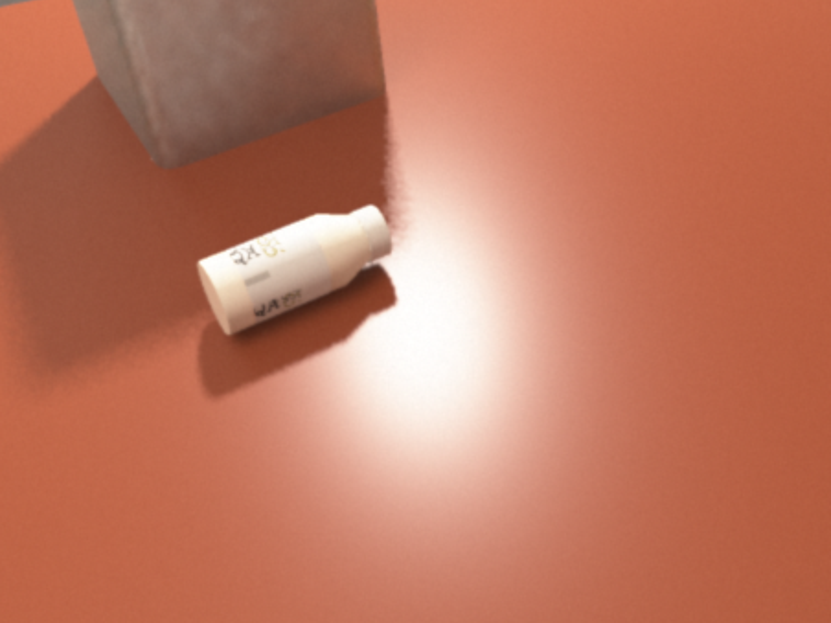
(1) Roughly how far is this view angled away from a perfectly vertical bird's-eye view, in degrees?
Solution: 50°
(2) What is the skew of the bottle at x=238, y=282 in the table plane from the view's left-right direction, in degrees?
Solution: 30°
